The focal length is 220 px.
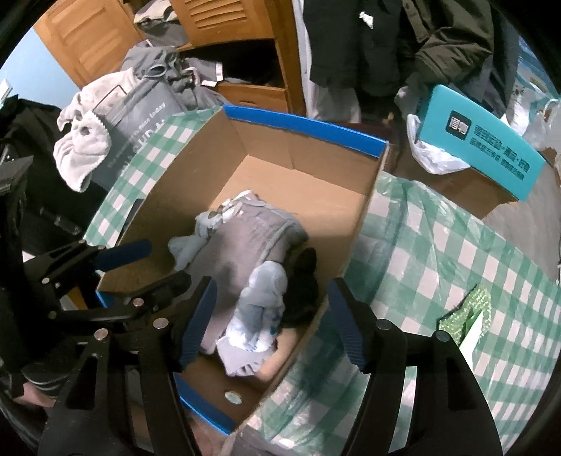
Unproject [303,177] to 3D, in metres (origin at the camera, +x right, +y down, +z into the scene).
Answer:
(0.048, -0.074, 0.315)

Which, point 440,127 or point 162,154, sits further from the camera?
point 162,154

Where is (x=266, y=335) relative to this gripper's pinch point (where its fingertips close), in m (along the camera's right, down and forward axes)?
(-0.006, 0.068, 0.061)

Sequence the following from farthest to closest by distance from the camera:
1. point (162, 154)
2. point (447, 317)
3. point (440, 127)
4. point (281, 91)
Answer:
1. point (281, 91)
2. point (162, 154)
3. point (440, 127)
4. point (447, 317)

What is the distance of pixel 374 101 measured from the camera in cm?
63.2

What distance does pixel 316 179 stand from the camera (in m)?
0.308

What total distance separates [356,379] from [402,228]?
19.3 centimetres

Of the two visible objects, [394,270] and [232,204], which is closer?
[394,270]

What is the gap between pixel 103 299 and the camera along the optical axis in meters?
0.191

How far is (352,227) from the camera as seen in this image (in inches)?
10.55

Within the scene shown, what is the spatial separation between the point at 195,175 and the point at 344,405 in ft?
1.170

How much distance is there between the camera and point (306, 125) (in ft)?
0.724

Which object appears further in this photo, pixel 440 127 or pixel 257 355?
pixel 440 127

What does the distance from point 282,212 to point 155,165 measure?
35.5 cm

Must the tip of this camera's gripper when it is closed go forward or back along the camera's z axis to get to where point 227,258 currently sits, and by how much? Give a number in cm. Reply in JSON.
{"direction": "forward", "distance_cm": 10.6}

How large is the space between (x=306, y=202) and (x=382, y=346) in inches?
9.82

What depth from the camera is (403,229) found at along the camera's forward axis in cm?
23.8

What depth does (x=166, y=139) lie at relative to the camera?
441 millimetres

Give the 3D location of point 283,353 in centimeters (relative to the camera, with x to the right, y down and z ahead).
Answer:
(1.5, 15.1, 22.7)

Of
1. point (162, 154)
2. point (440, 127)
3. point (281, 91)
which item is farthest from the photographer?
point (281, 91)

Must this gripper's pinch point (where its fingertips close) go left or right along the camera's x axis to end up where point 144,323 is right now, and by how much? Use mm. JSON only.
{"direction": "left", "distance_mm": 72}

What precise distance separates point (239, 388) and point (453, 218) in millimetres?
357

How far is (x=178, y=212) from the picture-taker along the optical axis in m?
0.281

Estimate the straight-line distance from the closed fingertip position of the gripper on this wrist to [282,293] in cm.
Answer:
8.1

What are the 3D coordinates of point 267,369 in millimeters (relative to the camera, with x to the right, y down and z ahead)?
(-5, 174, 223)

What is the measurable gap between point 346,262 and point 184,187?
227 mm

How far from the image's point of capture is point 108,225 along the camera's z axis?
1.265 feet
